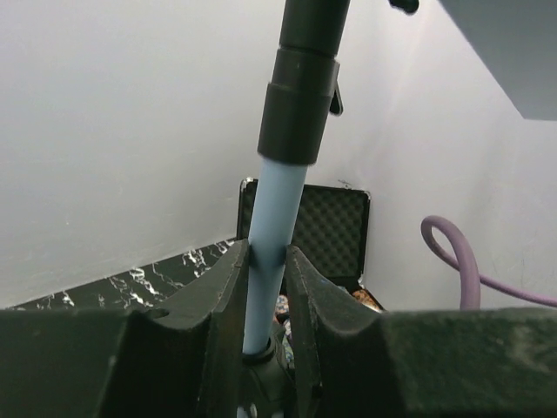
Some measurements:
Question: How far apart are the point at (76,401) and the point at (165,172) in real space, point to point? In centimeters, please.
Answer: Roughly 67.1 centimeters.

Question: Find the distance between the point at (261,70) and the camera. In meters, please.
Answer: Roughly 0.739 meters.

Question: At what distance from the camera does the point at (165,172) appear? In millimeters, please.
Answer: Roughly 665 millimeters.

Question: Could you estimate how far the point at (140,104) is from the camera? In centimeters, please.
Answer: Roughly 57.2 centimeters.

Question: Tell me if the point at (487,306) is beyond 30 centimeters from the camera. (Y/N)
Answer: Y.

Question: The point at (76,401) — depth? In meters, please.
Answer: Roughly 0.029 meters.

